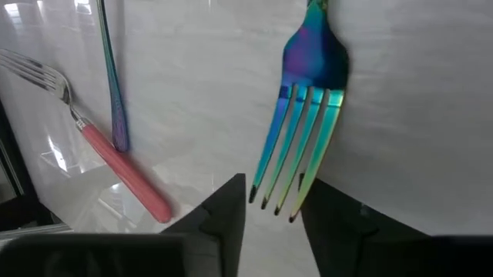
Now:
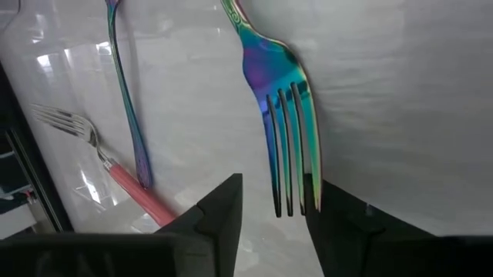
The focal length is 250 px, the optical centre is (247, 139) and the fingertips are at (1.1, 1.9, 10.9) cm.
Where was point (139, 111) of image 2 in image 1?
[121, 67]
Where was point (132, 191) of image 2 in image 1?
[107, 155]
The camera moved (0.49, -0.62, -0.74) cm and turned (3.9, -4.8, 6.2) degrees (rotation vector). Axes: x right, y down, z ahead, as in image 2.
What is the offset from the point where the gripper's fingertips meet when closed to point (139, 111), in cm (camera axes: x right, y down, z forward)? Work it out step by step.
Match in image 1: (121, 67)
Lens distortion: small
Without the rotation = (121, 67) rotated by (-3.9, 4.8, -6.2) degrees = (142, 100)
Parallax in y = 100 - 111 = -11 px
Pixels from centre = 100 - 139 = -39 px
Depth = (focal length · move down - pixels from centre · move ahead) / parallax = (250 · (-0.62) - (-39) · (-0.74)) / (-11) = (-155 - 28.86) / (-11) = -183.86 / (-11) = 16.7 cm
Right of the camera = (x - centre x) · depth / focal length = (139 - 247) · 16.7 / 250 = -7.2 cm
Down from the camera = (y - centre y) · depth / focal length = (111 - 139) · 16.7 / 250 = -1.9 cm
Offset = (right, down, depth) - fingertips = (-7.2, -1.9, 16.7) - (1.1, 1.9, 10.9) = (-8.3, -3.8, 5.8) cm
Between the fingers? no
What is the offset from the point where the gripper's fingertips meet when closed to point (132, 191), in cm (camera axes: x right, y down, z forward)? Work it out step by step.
Match in image 1: (107, 155)
Lens distortion: small
Without the rotation = (107, 155) rotated by (-3.9, 4.8, -6.2) degrees = (136, 185)
Parallax in y = 185 - 191 = -6 px, too small to triangulate
Depth ≈ 20.0 cm
Right of the camera = (x - centre x) · depth / focal length = (132 - 247) · 20.0 / 250 = -9.2 cm
Down from the camera = (y - centre y) · depth / focal length = (191 - 139) · 20.0 / 250 = 4.2 cm
Offset = (right, down, depth) - fingertips = (-9.2, 4.2, 20.0) - (1.1, 1.9, 10.9) = (-10.3, 2.3, 9.1) cm
Between the fingers? no
